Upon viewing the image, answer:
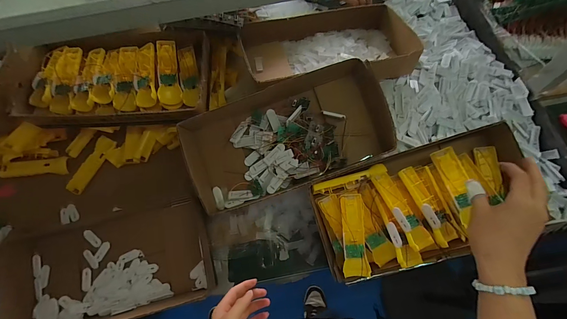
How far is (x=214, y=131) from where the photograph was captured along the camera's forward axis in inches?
24.73

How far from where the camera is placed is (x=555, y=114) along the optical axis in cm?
74.6

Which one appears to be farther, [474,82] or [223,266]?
[474,82]

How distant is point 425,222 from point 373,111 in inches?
10.11

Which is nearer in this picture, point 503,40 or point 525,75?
point 525,75

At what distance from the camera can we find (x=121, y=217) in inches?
27.21

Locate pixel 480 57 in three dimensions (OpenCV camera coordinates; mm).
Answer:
(540, -281, 764)

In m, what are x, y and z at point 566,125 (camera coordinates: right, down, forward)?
(0.743, -0.090, 0.728)

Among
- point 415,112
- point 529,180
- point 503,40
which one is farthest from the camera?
point 503,40

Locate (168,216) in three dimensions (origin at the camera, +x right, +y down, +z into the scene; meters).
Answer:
(-0.271, 0.135, 0.655)

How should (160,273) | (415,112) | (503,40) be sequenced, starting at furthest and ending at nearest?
(503,40), (415,112), (160,273)

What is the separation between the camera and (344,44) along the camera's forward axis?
753mm

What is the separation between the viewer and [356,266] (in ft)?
1.783

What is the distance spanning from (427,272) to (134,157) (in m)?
1.525

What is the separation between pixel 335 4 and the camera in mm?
973

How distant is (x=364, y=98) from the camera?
25.25 inches

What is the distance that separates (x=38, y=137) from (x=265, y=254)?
2.140 feet

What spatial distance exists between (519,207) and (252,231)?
0.498 metres

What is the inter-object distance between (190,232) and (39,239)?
1.170 ft

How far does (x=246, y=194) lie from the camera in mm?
628

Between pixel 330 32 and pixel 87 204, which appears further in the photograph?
pixel 330 32

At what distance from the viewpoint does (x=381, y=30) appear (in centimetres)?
80.5

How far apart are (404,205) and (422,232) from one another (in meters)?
0.061
